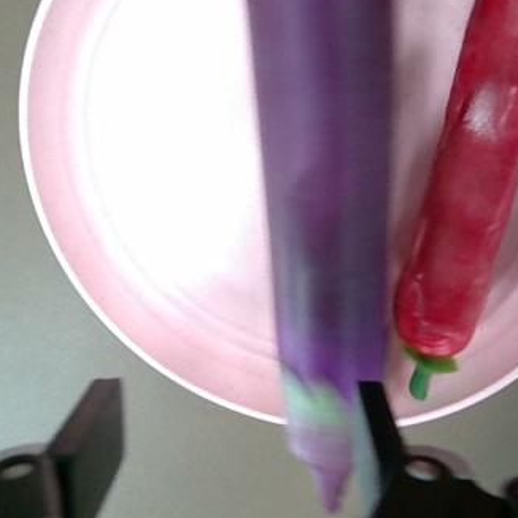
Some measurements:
Query: Vertically, in the gripper's view, how far is the eggplant at (318, 105) from the jaws' center line?
[A] 8.1 cm down [B] 8.1 cm up
Result: B
Query: What's the along-axis gap between the gripper tips and the pink plate at (161, 105)?
[A] 10.4 cm [B] 6.4 cm [C] 2.4 cm [D] 3.9 cm
Result: B
Query: Would a 3.9 cm advance of the TCP along its approach vector fall short of the chili at (485, 146)?
[A] Yes [B] No
Result: B
